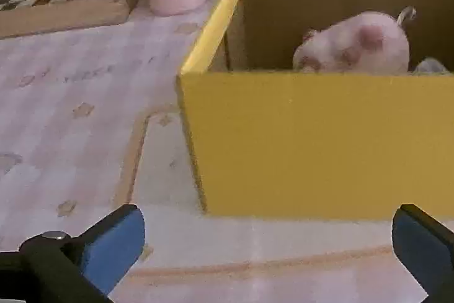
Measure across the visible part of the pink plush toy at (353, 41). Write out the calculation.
Physical size: about 10.0 cm
Endpoints: (302, 41), (409, 41)
Size in pixels = 409 - 302 = 107 px
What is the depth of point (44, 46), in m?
0.60
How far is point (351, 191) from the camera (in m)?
0.29
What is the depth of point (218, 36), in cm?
33.8
